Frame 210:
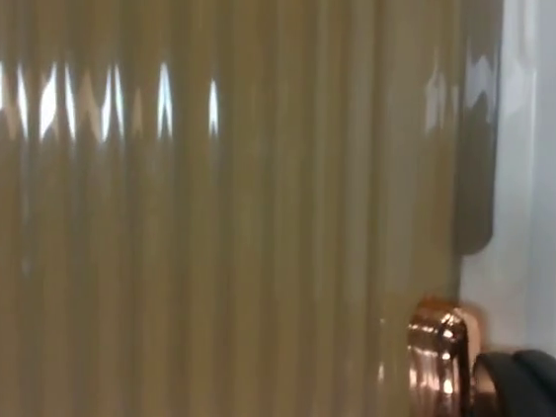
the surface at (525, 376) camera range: 104 millimetres
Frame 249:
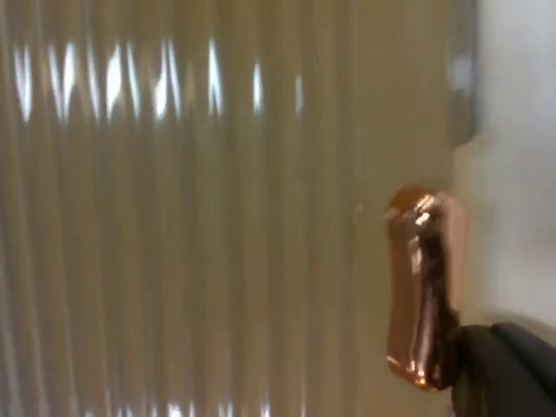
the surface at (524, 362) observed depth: 98 millimetres
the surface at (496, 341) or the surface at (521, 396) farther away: the surface at (496, 341)
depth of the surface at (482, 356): 102 millimetres
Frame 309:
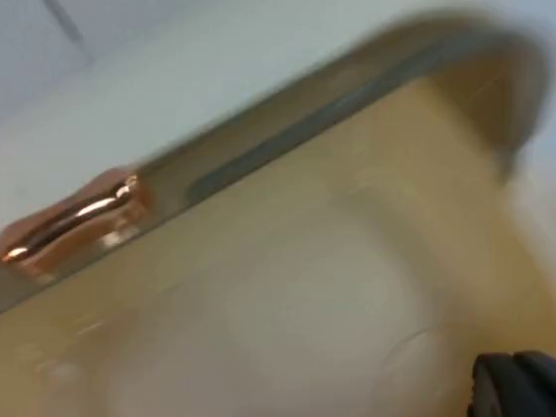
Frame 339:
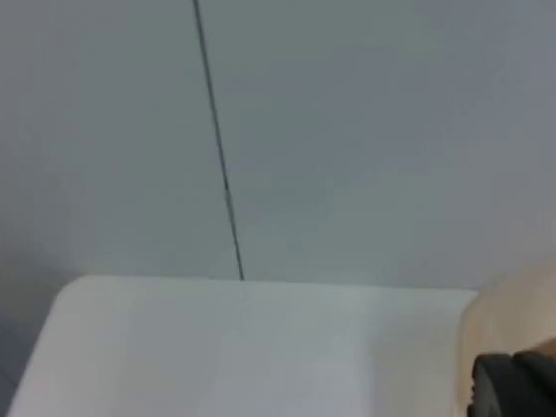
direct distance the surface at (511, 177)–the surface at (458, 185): 46 millimetres
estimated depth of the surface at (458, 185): 574 millimetres
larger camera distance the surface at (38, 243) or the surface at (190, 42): the surface at (38, 243)
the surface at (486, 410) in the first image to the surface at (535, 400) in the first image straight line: 13 millimetres
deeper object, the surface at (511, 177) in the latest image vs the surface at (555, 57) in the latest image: the surface at (511, 177) in the latest image
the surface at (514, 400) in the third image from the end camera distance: 85 millimetres
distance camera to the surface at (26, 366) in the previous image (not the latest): 450 millimetres
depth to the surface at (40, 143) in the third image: 463 millimetres
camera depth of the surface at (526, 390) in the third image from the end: 89 millimetres
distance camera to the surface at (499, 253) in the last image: 643 millimetres
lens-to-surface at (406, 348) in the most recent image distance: 638 millimetres
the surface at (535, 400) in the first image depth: 96 millimetres
